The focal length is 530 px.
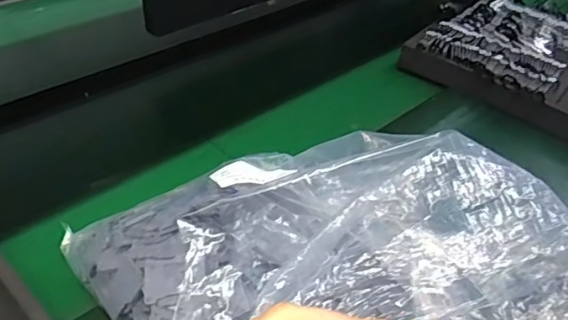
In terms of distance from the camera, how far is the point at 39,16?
94.6 cm

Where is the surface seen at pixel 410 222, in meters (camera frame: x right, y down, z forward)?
(0.078, 0.039, 0.324)

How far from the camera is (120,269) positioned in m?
0.431

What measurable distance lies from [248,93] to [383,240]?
661mm

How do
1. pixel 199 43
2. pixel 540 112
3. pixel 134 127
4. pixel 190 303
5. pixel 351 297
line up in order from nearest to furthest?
pixel 351 297
pixel 190 303
pixel 540 112
pixel 199 43
pixel 134 127

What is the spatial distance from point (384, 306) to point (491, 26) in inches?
26.01

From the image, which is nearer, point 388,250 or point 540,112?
point 388,250

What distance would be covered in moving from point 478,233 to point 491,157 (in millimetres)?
65

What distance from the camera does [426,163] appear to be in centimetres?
34.3

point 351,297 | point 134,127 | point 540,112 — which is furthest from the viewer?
point 134,127

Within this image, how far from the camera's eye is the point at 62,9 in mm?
956

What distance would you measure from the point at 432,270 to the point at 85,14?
868 millimetres

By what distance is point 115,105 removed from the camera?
0.887 metres

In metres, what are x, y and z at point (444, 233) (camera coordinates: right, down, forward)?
(0.098, 0.045, 0.320)

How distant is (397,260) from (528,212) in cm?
9.0

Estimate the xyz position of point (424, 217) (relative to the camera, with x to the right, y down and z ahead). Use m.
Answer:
(0.087, 0.035, 0.324)

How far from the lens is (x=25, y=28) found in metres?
0.940

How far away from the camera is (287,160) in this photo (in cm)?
52.8

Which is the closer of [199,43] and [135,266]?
[135,266]

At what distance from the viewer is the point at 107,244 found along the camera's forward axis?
456 mm

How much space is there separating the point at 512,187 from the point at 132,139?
69.2 centimetres

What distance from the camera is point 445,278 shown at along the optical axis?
0.309 m

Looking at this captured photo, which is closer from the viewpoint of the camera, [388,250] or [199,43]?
[388,250]
